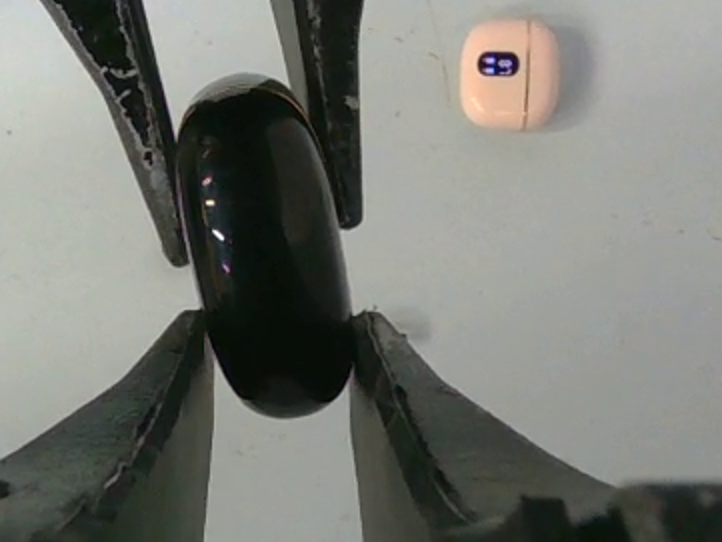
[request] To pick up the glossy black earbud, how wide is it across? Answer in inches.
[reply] About 0.9 inches.
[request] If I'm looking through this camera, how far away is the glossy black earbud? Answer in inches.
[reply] About 4.9 inches.
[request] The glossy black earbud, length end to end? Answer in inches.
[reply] About 2.1 inches.
